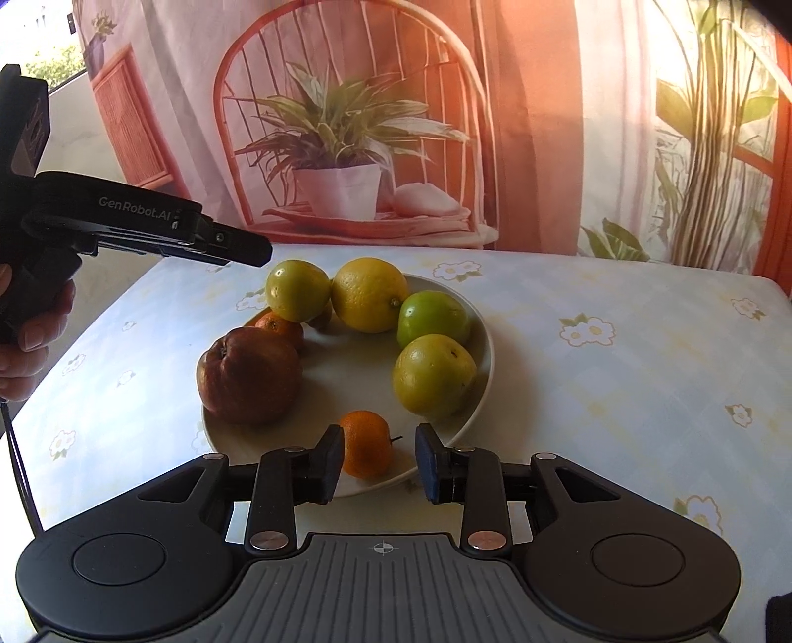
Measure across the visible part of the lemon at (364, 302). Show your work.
True size ≈ 5.2 cm
Edges: (354, 329), (381, 260)
Size in the image = sqrt((381 - 354)^2 + (329 - 260)^2) = 74 px
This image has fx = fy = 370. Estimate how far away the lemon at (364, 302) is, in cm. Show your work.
Distance from the camera = focal length * true size / size in the image = 370 * 5.2 / 74 = 26.0 cm
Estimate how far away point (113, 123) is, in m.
0.49
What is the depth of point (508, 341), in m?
0.26
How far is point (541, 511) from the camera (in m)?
0.07
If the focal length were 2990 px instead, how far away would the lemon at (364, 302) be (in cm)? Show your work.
Distance from the camera = focal length * true size / size in the image = 2990 * 5.2 / 74 = 210.1 cm
